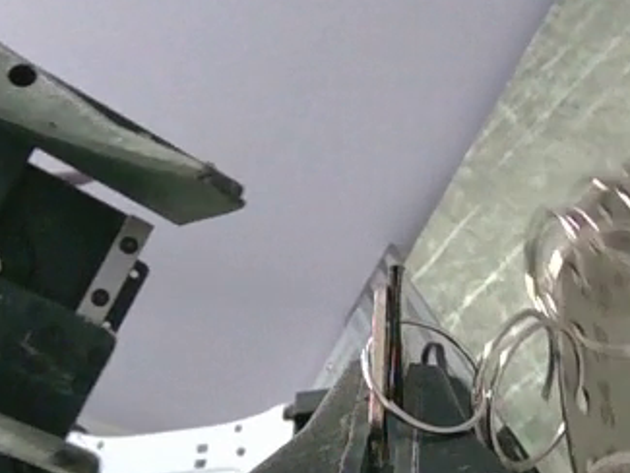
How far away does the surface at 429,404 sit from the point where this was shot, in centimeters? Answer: 11.3
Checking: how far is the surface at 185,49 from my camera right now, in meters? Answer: 0.698
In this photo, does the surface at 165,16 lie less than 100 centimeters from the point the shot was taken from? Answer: yes
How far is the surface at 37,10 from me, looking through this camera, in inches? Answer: 26.1
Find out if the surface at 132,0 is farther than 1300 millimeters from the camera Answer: no
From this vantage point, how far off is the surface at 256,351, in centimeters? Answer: 83.6
